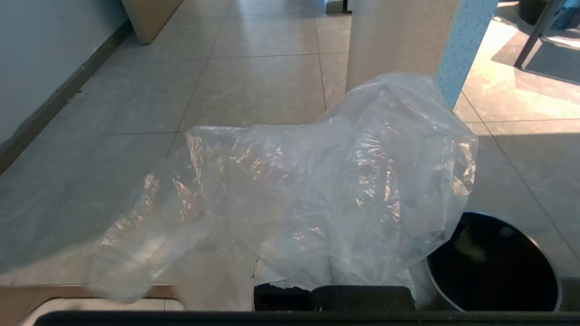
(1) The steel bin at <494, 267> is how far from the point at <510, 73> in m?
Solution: 1.22 meters
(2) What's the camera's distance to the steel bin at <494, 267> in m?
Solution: 0.58 meters
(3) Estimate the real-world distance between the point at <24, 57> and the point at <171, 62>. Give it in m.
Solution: 0.61 meters
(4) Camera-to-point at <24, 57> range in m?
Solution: 1.18 meters
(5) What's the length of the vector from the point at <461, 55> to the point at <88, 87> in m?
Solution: 1.67 meters
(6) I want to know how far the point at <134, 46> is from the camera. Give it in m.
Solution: 1.77 meters
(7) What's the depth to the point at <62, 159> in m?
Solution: 1.11 meters
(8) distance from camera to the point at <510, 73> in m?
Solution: 1.39 meters
